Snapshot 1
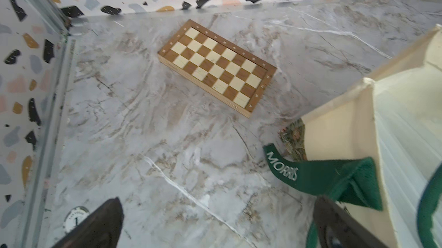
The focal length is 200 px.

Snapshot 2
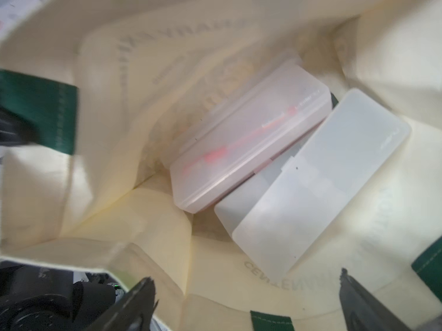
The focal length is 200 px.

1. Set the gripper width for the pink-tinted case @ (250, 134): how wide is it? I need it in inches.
Approximately 3.5 inches
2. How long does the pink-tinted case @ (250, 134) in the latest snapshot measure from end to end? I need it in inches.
Approximately 7.7 inches
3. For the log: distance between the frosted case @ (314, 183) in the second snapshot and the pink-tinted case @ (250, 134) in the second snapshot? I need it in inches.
Approximately 3.3 inches
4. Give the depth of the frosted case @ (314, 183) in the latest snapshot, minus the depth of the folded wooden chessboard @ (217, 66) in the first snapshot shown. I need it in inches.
-8.4 inches
